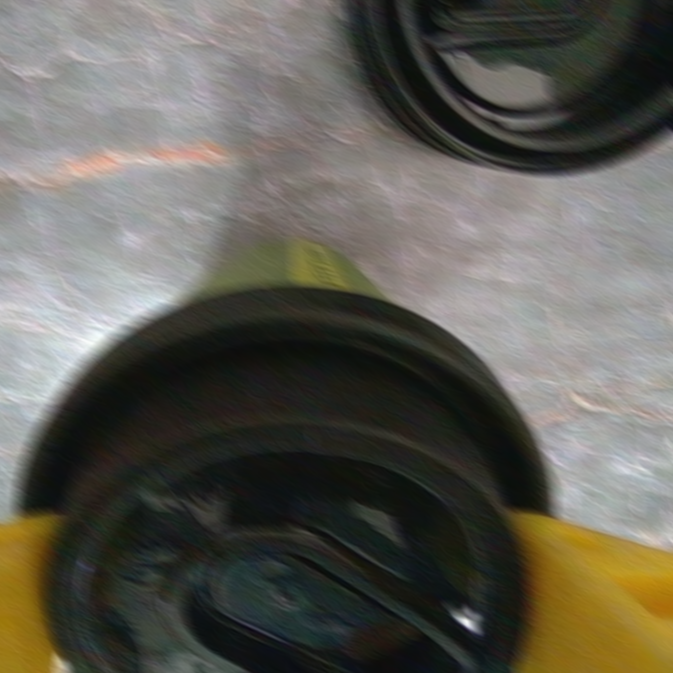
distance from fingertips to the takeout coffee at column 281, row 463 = 25 mm
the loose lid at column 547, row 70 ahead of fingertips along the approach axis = 84 mm
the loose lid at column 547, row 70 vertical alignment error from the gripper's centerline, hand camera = up 72 mm
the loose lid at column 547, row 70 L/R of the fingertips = right
